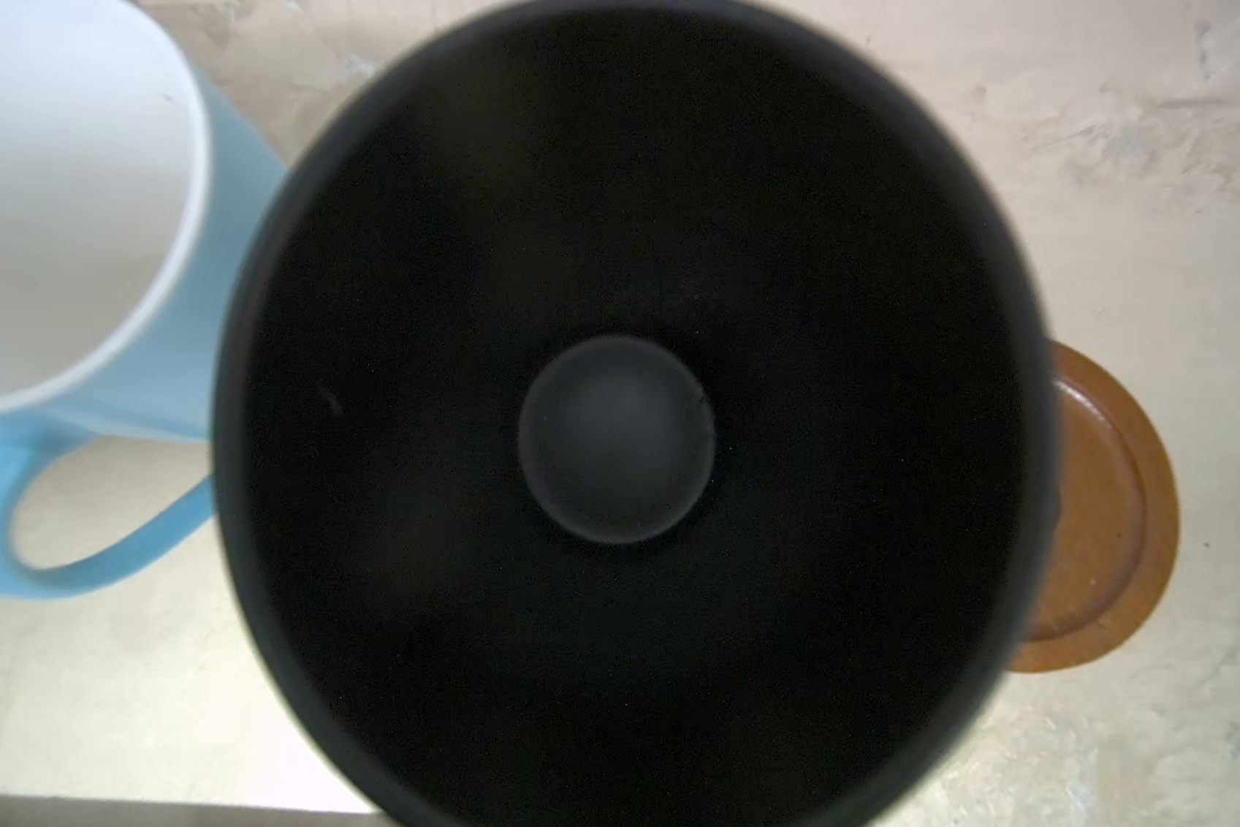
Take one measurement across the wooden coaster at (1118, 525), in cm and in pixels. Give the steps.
Actual size ≈ 8.9 cm
Edges: (1087, 662), (1122, 387)
Size in the image = sqrt((1122 - 1087)^2 + (662 - 387)^2) = 277 px
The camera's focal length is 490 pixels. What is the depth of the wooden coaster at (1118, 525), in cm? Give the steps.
Distance from the camera = focal length * actual size / size in the image = 490 * 8.9 / 277 = 15.7 cm
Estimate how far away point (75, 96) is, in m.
0.117
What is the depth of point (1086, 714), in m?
0.169
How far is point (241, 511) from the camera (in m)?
0.054
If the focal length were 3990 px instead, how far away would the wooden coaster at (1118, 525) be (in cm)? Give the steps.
Distance from the camera = focal length * actual size / size in the image = 3990 * 8.9 / 277 = 128.2 cm
